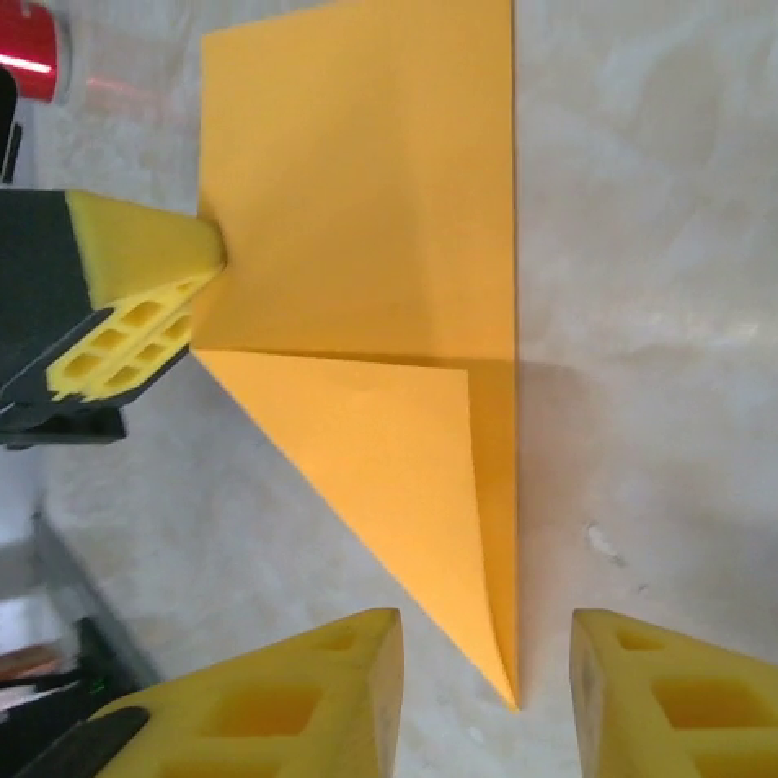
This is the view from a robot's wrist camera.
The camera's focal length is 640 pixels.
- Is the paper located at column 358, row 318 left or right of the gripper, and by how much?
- 1.4 in left
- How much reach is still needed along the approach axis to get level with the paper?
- about 4.0 in
